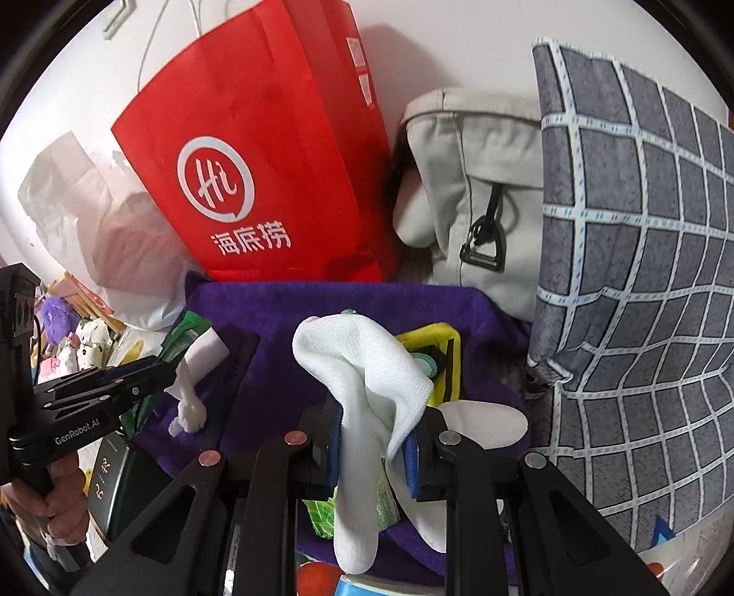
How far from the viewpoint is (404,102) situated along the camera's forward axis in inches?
8.46

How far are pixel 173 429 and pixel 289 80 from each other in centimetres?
29.9

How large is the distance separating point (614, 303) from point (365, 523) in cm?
16.1

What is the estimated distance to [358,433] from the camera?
0.090 metres

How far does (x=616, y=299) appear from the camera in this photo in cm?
10.9

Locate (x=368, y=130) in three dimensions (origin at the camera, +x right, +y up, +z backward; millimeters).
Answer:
(-4, 146, -195)

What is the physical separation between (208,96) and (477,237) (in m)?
0.220

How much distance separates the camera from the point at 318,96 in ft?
0.431

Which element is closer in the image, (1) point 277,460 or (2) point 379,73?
(1) point 277,460

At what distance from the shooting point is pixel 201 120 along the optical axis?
143 mm

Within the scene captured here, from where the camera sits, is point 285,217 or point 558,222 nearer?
point 558,222

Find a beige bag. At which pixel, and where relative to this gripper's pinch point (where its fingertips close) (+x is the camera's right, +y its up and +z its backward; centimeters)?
[473,193], offset (6.7, 11.8, -4.3)

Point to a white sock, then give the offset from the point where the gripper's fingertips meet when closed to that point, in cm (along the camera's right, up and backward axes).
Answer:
(367,367), offset (-0.3, 1.9, 3.9)

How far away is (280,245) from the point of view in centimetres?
23.3

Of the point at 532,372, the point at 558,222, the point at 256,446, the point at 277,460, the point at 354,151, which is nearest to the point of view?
the point at 277,460

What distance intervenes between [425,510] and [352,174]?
198mm

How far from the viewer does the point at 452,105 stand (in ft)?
0.422

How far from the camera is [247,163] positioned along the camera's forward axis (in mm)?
172

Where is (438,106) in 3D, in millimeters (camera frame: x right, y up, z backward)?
(39, 123, -134)

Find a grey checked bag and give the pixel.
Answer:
[642,275]
